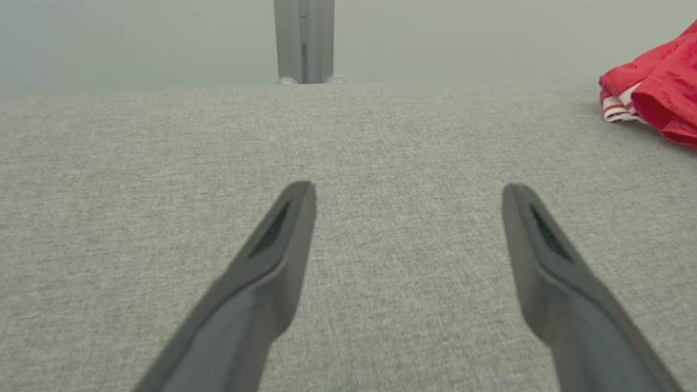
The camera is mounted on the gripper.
Question: depth of point [396, 68]
Answer: about 27.2 in

Question: Which of point [172, 220] and point [131, 159] is at the front, depth-wise?
Answer: point [172, 220]

Question: I want to know how far point [104, 224] is from the camera.
Answer: about 8.2 in

Question: What's the 3D distance point [172, 220] to point [295, 81]?
Answer: about 19.8 in

Question: Give the depth of point [295, 81] relative to the camera.
Answer: about 26.7 in

Question: Along the viewing direction, how far away is point [365, 62]?
Answer: about 26.6 in

Question: Tell me the distance between the camera and point [434, 259].
Answer: about 7.6 in

Question: Length of the straight line joining point [104, 224] and point [434, 259]?
Answer: about 5.6 in

